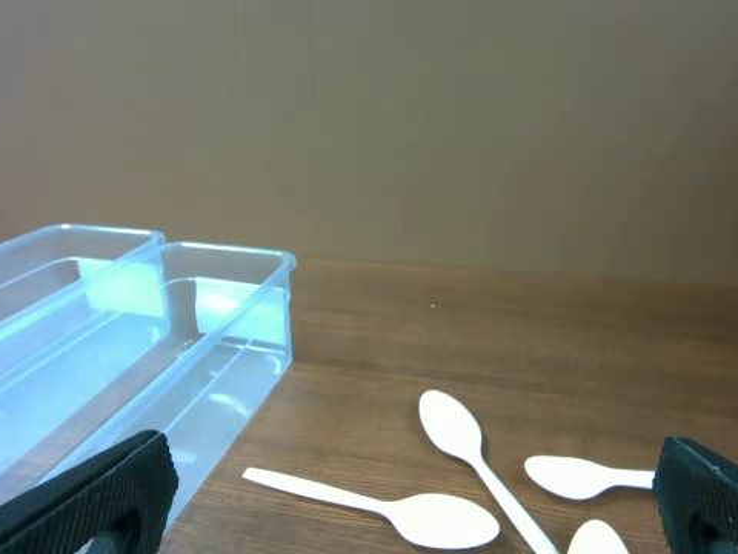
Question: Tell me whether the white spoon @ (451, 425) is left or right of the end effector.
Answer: right

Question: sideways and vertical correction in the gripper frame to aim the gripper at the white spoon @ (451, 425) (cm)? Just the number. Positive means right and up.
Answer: 3, -18

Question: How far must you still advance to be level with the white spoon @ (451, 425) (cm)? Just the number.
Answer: 22

